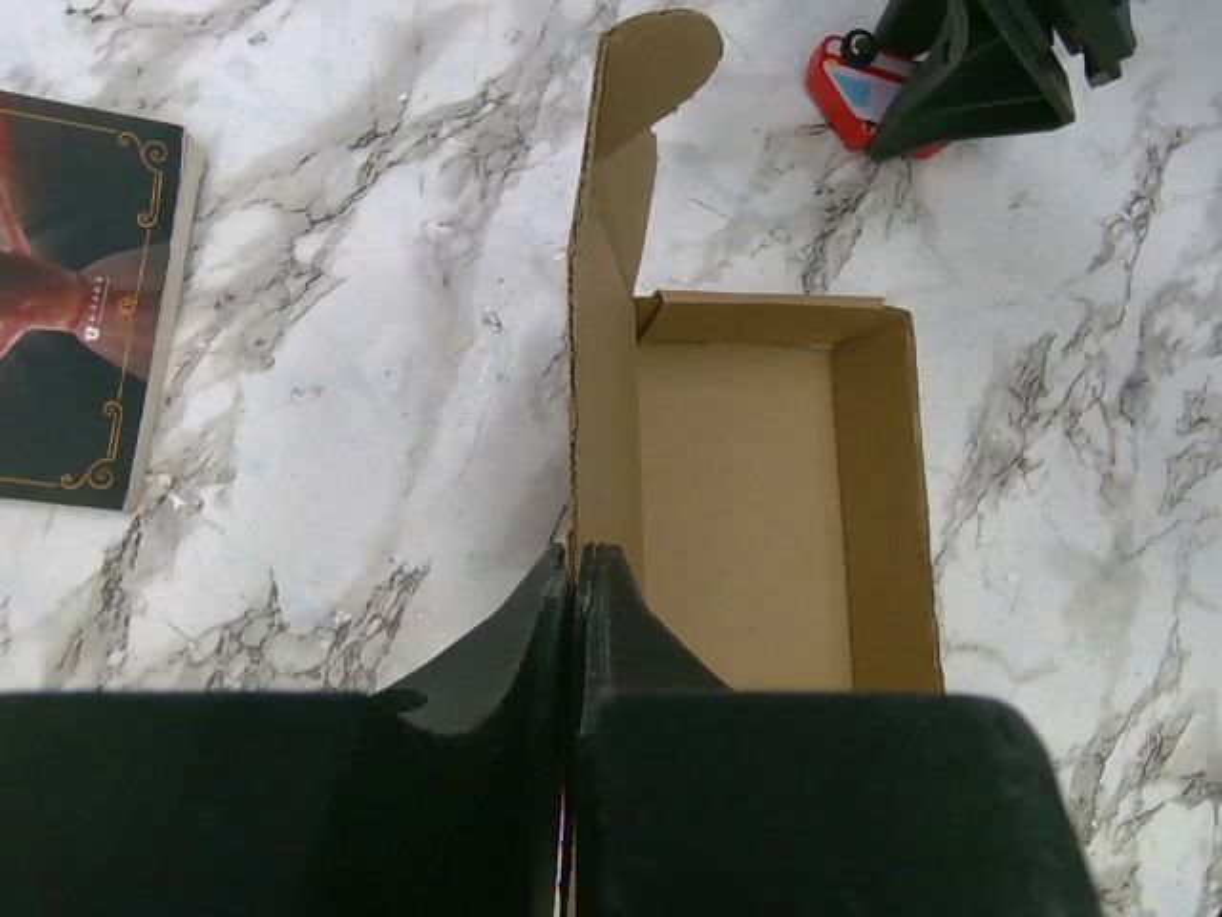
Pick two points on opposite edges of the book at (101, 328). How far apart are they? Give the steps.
Physical size ≈ 14.5 cm
Opposite edges: (101, 111), (101, 507)
Apparent size = 507 − 111 = 396 px
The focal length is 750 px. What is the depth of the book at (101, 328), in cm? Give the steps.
Depth = focal length × physical size / apparent size = 750 × 14.5 / 396 = 27.5 cm
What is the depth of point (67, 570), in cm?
27.1
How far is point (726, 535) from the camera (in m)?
0.31
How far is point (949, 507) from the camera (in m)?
0.34
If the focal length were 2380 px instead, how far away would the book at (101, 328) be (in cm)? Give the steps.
Depth = focal length × physical size / apparent size = 2380 × 14.5 / 396 = 87.1 cm
